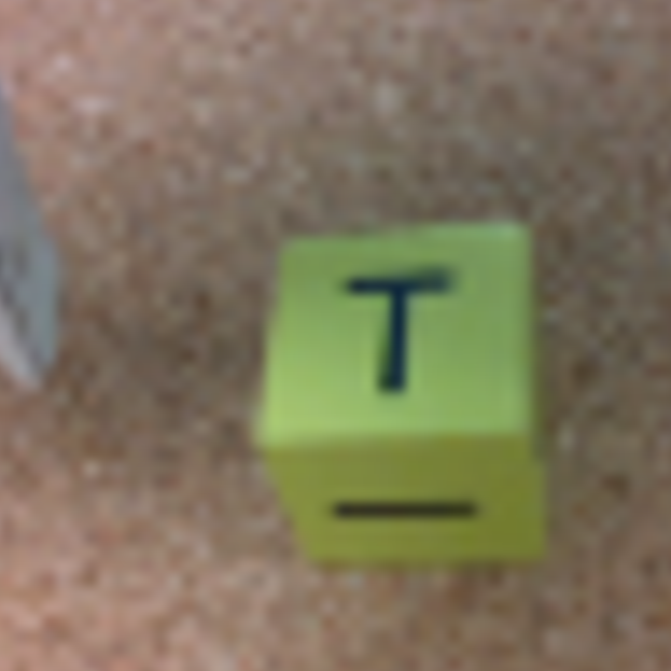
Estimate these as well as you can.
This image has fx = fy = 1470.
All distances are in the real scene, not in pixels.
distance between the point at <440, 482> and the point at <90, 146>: 5 inches.
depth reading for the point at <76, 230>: 10 inches.
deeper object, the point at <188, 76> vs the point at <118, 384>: The point at <188, 76>.
